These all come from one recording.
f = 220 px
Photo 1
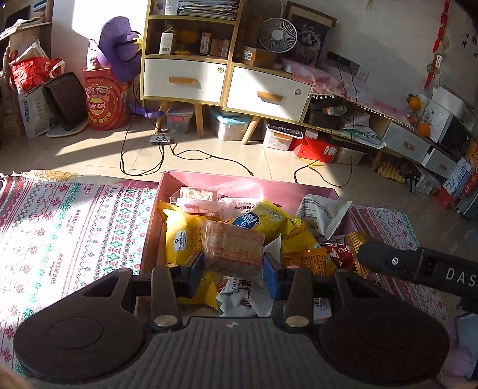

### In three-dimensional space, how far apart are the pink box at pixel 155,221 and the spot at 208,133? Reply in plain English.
Just about 38.6 inches.

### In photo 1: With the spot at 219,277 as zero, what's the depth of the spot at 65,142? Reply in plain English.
by 27.2 inches

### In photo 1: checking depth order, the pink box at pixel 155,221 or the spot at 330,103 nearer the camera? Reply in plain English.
I'd say the pink box at pixel 155,221.

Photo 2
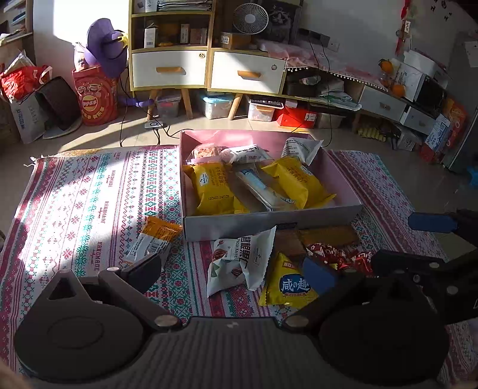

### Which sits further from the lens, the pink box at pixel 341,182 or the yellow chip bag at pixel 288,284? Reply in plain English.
The pink box is more distant.

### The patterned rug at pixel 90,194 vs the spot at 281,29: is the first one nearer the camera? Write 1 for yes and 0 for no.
1

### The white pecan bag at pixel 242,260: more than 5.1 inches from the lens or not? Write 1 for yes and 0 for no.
1

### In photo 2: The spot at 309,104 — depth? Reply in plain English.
The spot at 309,104 sits about 44.5 inches away.

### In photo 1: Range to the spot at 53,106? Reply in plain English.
Depth: 31.2 inches.

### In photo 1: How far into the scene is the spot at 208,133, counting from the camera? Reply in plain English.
That's 44.0 inches.

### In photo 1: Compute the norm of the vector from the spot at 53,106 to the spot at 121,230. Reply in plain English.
They're about 43.6 inches apart.

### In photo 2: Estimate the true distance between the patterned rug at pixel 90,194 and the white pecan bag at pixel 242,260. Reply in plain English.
approx 9.9 inches

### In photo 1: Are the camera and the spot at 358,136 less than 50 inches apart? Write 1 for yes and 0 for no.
1

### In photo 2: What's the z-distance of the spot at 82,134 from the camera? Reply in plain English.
That's 38.0 inches.

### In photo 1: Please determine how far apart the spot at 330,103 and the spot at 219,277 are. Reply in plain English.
I get 40.2 inches.

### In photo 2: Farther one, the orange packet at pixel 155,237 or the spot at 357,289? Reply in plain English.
The orange packet at pixel 155,237 is farther.

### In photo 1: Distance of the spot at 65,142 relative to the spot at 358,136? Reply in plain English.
60.3 inches or so.

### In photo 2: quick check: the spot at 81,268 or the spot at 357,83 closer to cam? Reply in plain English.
The spot at 81,268 is closer to the camera.

